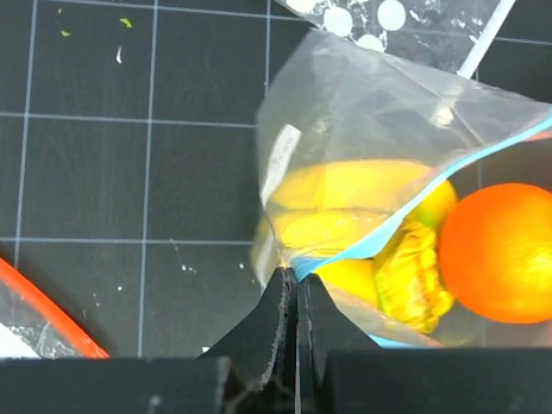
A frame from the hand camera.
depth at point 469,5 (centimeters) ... 46.4
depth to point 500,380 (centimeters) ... 3.2
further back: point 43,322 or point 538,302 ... point 43,322
